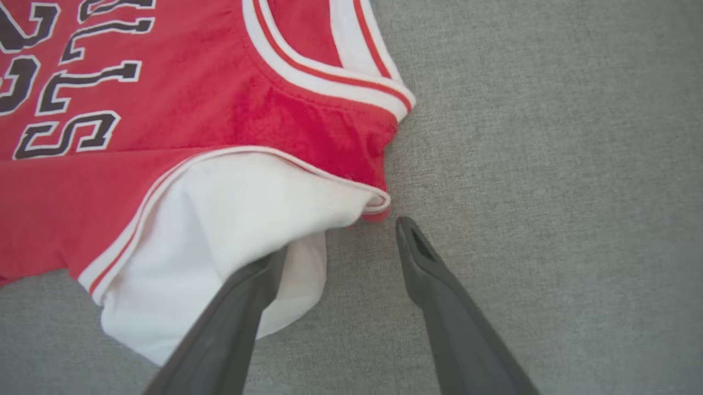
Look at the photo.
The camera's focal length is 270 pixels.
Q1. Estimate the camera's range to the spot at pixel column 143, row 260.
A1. Roughly 10.6 cm.

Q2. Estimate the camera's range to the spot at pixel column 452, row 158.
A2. Roughly 12.2 cm.

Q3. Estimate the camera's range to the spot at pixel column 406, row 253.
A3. Roughly 9.0 cm.

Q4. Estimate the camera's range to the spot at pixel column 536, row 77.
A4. Roughly 12.4 cm.

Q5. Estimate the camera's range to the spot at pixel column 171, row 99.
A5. Roughly 13.3 cm.

